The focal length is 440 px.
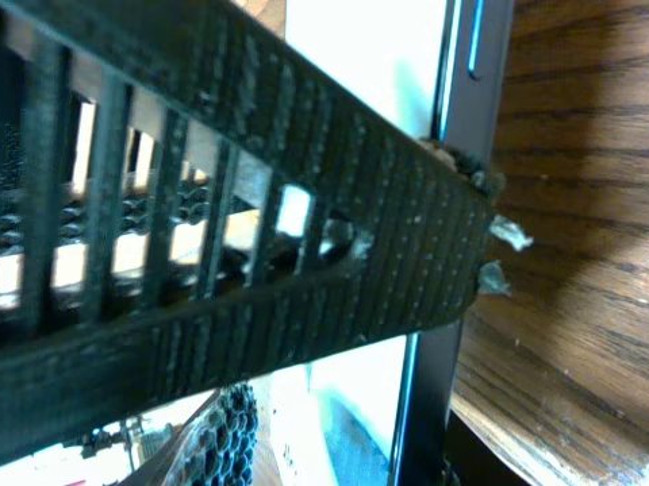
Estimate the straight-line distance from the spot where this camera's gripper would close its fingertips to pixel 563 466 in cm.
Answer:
5.3

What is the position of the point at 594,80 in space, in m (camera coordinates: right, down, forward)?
(0.050, -0.030, 0.079)

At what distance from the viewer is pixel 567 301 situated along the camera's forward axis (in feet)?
0.295

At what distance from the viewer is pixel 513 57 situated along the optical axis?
0.305 feet

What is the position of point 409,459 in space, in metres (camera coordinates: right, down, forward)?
(0.013, 0.033, 0.067)

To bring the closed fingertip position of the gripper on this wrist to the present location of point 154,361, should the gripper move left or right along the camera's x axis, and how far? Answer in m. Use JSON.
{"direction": "left", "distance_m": 0.018}

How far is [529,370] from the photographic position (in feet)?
0.329

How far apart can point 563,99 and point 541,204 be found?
0.85 inches

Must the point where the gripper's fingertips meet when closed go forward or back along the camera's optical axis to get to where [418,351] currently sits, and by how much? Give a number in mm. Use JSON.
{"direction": "back", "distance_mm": 33}

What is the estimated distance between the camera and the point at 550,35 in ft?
0.279

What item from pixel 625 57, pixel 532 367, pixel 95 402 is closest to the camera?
pixel 95 402

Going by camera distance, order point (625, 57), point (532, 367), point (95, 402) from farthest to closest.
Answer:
point (532, 367)
point (625, 57)
point (95, 402)

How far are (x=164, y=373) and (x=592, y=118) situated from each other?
0.084 meters

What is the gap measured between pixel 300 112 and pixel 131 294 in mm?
22

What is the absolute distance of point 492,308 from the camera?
107 mm

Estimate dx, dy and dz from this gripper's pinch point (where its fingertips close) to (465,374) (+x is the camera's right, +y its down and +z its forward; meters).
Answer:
(0.036, 0.002, 0.024)

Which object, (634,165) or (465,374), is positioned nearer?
(634,165)

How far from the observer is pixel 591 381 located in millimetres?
88

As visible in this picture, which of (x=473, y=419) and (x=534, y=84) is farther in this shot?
(x=473, y=419)

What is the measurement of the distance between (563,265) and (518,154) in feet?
0.085

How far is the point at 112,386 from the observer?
0.128ft

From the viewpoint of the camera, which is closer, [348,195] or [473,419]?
[348,195]

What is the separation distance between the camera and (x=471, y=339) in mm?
115

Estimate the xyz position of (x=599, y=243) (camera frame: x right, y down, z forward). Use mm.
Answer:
(53, 0, 82)

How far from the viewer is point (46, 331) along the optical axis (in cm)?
3.8

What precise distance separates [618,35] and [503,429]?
0.299 feet
